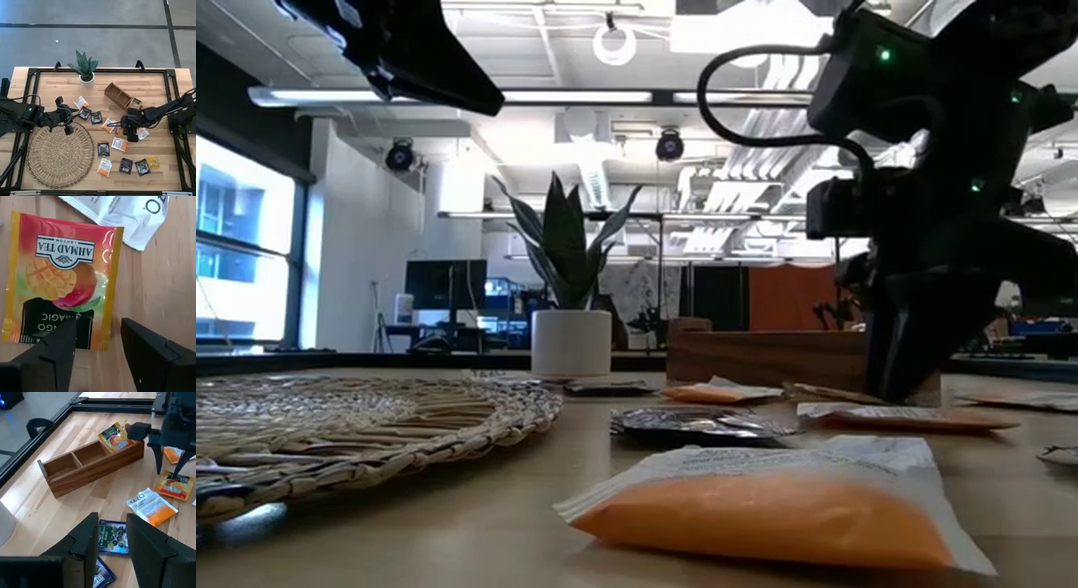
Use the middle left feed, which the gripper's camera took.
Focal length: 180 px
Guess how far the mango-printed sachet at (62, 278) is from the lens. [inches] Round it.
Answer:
4 inches
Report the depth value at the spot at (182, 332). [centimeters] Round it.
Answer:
11 centimeters
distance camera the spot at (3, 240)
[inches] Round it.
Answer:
4 inches
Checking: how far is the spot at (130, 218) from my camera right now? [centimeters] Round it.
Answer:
10 centimeters
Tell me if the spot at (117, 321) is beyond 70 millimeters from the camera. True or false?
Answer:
true
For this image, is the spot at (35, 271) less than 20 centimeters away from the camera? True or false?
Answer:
true
